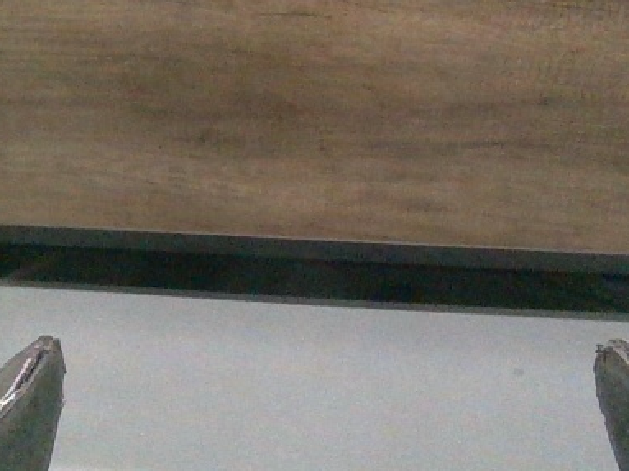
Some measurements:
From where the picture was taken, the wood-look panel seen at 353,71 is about 725 mm away.
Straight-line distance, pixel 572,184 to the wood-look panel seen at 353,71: 298 mm.
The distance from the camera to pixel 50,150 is 790 mm.
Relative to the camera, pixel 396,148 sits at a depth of 775 mm.
